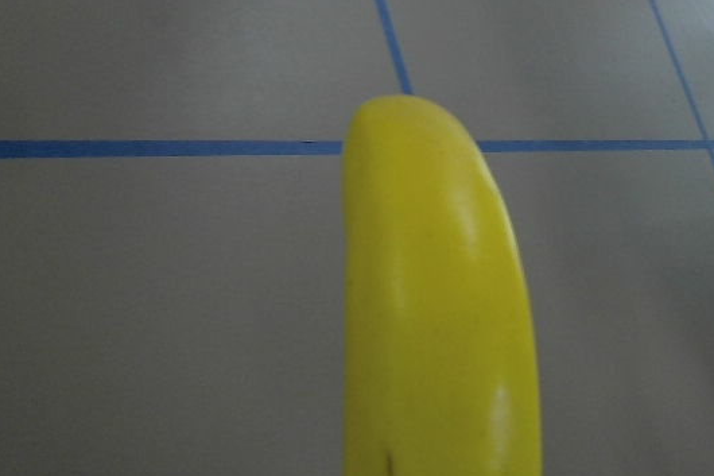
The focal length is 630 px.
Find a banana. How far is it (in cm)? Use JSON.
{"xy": [441, 398], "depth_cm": 12.9}
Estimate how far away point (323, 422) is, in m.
0.37
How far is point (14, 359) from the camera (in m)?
0.30
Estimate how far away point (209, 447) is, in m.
0.33
